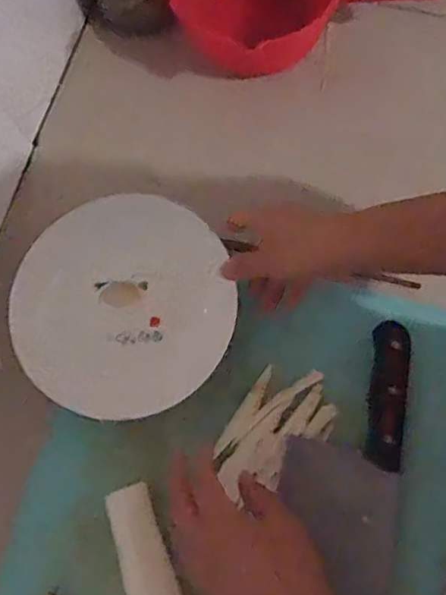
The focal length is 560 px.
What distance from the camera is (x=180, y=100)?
0.587 m

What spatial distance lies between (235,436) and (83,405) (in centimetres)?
13.2

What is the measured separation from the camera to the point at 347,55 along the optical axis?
0.598 meters

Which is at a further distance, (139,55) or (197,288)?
(139,55)

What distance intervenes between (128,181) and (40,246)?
11.3 centimetres

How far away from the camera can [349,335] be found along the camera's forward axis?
1.660 feet

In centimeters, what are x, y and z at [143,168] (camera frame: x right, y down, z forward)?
(-8.1, -13.4, 56.3)

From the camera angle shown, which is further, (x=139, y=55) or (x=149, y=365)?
(x=139, y=55)

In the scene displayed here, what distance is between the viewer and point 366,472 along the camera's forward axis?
0.482 meters

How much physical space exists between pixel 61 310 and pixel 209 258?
0.463ft

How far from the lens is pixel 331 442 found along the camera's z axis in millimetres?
487

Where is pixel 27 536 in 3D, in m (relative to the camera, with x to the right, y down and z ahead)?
(-0.156, 0.189, 0.482)

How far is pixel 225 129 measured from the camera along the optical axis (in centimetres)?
58.9

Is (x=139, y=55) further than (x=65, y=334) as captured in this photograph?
Yes

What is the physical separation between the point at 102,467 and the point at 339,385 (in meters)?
0.215

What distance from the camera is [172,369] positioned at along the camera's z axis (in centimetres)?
51.2

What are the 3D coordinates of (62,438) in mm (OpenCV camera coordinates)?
(-136, 117, 498)

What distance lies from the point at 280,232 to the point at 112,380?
7.79 inches

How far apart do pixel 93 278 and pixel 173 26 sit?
0.924ft

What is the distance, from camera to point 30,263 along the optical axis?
0.506 m

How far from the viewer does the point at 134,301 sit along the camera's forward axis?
525 mm
